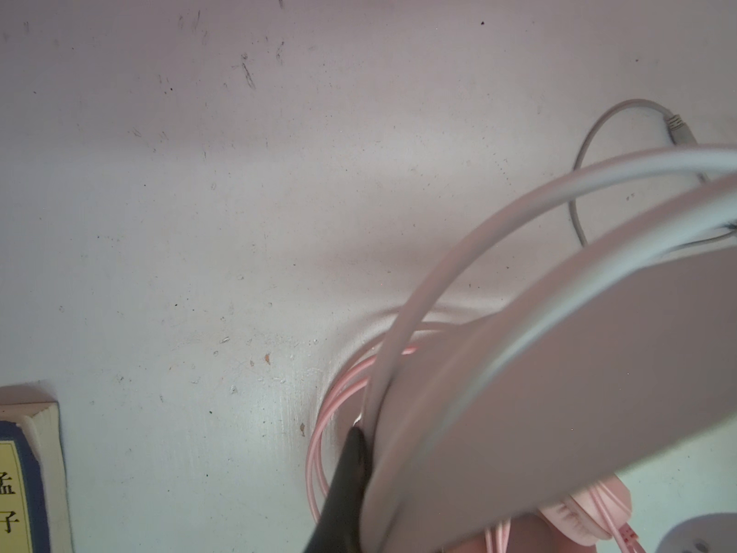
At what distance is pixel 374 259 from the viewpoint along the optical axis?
0.818ft

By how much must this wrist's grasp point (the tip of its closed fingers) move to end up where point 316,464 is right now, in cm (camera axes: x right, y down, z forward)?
(-4.3, 9.8, 16.6)

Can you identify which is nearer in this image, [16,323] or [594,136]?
[16,323]

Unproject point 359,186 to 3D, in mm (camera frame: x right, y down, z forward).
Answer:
(-7, -66, 240)

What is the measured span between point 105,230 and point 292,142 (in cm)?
14.6

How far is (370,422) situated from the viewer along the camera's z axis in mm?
89

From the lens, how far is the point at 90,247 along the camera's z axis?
0.222 meters

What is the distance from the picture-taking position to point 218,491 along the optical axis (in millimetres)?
257

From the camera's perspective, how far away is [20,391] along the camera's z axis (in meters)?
0.227

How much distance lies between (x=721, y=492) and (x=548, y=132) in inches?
15.79

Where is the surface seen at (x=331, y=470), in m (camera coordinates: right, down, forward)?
(-0.032, 0.155, 0.268)

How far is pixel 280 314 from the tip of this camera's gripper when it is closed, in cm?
16.7

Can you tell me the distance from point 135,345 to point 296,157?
0.180 m

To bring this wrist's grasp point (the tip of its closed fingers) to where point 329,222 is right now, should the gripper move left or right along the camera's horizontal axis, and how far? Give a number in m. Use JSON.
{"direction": "left", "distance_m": 0.030}

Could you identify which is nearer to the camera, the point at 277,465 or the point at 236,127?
the point at 236,127

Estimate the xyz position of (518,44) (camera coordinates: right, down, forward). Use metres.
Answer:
(0.120, -0.173, 0.243)

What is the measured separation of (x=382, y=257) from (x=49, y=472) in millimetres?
284

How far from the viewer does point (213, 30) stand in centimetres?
21.4

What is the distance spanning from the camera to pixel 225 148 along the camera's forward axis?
0.737 feet

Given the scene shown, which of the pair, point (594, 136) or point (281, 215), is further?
point (594, 136)

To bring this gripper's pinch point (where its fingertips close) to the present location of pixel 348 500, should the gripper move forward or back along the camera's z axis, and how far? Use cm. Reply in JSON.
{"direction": "back", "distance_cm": 2.8}

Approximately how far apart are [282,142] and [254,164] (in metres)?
0.026

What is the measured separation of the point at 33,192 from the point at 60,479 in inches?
7.77

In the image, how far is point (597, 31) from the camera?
25.0cm

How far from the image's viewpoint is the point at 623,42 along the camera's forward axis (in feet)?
0.832
